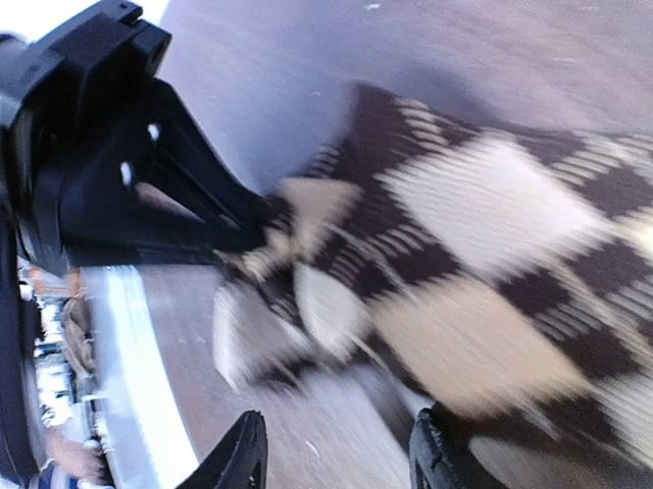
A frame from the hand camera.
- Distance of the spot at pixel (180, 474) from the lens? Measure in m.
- approx. 0.232 m
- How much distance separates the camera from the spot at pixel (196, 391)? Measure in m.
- approx. 0.207 m
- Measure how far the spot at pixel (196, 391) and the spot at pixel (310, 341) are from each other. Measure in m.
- approx. 0.138 m
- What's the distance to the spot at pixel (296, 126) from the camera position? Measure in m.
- approx. 0.150 m
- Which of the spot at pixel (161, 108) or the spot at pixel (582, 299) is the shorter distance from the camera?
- the spot at pixel (582, 299)
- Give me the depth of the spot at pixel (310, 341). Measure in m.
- approx. 0.120 m
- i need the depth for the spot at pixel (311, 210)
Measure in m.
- approx. 0.130 m
